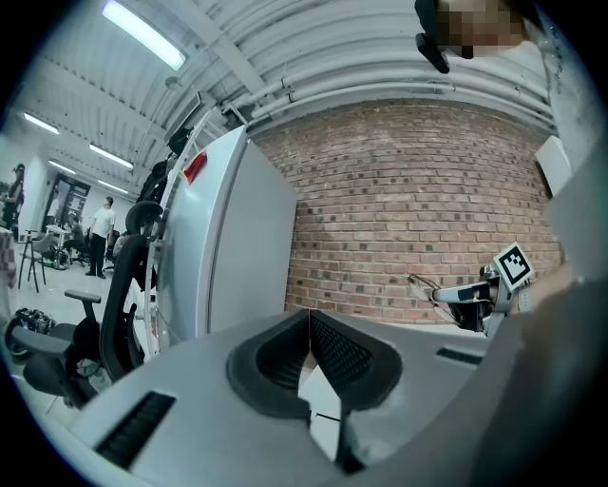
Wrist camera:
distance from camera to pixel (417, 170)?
Depth: 0.711 m.
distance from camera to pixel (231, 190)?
Depth: 0.461 m.
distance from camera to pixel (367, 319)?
Depth: 0.673 m.
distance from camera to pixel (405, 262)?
Depth: 0.662 m.
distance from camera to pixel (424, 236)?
Depth: 0.643 m.
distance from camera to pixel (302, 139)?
Depth: 1.142 m.
